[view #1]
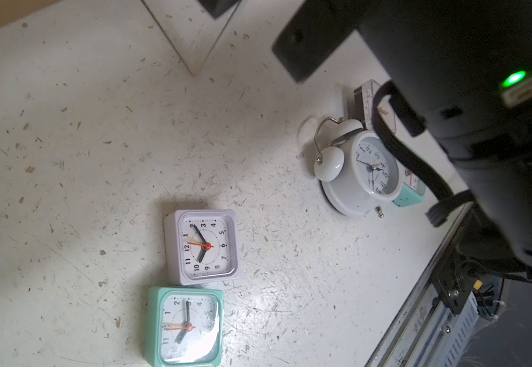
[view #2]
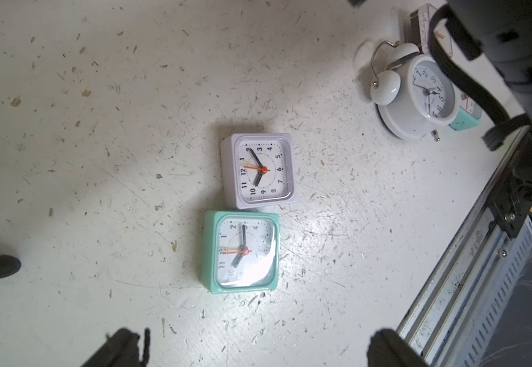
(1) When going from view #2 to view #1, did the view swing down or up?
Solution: up
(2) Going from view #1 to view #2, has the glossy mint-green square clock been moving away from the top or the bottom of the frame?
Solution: the bottom
